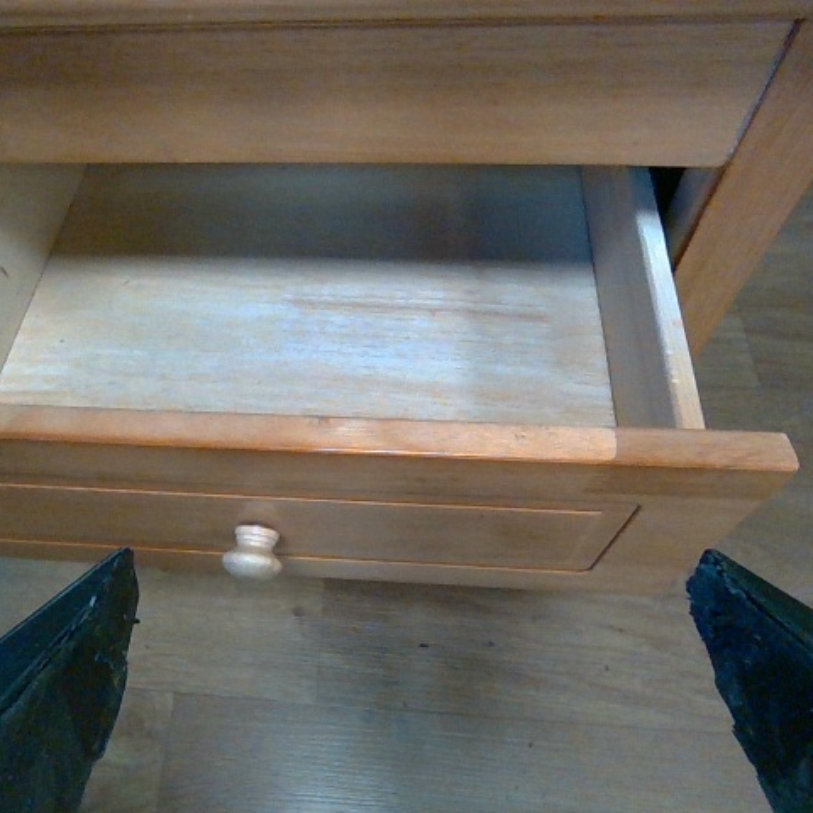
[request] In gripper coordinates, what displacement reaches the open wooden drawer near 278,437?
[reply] left: 1.2 in, then down: 1.9 in, then forward: 4.4 in
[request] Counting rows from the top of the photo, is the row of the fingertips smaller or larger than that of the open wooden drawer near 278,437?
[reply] larger
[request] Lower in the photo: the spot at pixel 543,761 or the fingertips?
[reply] the spot at pixel 543,761
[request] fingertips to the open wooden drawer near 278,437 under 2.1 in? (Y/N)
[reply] N
